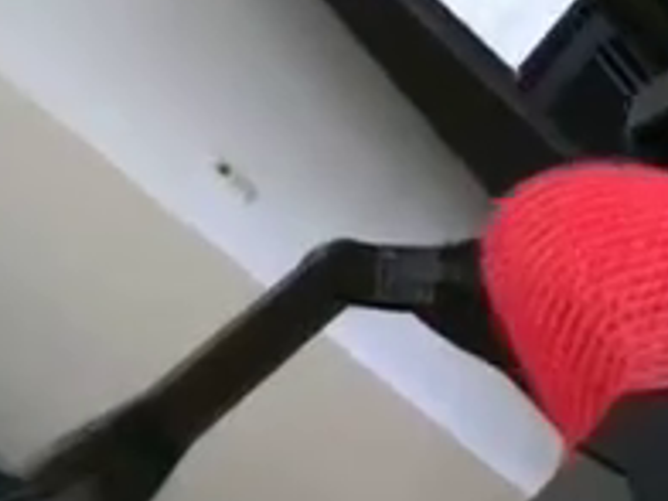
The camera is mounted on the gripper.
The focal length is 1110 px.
The distance from the camera to pixel (448, 489) is 3.14 m.
The distance from the camera to pixel (39, 172) is 2.98 m.
The distance from the camera to pixel (230, 482) is 3.47 m.
The distance from the camera to pixel (52, 253) is 3.13 m.
The distance from the camera to pixel (424, 403) is 2.99 m.
